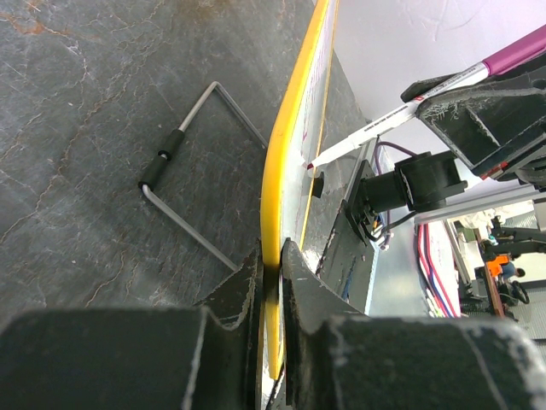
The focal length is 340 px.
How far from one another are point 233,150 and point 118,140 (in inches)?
4.65

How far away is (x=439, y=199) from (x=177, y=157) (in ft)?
1.284

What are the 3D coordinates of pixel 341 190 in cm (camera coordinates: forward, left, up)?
(52.3, -9.9, 2.3)

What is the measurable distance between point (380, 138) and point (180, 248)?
0.723 metres

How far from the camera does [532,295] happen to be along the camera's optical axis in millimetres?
3088

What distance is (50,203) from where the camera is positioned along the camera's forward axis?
0.562ft

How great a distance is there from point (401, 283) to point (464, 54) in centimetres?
48.3

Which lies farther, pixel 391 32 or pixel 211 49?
pixel 391 32

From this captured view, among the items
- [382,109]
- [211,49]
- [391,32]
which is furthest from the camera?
[382,109]

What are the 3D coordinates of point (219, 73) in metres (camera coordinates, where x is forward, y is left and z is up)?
(0.331, 0.058, 0.132)

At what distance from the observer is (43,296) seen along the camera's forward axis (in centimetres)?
15.8

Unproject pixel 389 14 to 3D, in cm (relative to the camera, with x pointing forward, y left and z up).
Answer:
(68.0, -22.8, 39.3)

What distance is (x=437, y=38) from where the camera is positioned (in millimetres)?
677

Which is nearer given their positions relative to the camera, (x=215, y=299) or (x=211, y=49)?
(x=215, y=299)

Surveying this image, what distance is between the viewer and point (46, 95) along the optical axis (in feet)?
0.605

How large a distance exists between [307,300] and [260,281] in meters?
0.024

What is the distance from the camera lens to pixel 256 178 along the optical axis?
0.335 meters

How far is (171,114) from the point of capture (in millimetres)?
261

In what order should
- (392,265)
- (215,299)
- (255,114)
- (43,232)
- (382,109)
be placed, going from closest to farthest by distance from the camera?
(215,299) → (43,232) → (255,114) → (392,265) → (382,109)

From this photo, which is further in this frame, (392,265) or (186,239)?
(392,265)

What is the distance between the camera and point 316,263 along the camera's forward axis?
391mm

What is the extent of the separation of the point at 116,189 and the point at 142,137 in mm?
46

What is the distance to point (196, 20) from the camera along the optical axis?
0.322 metres
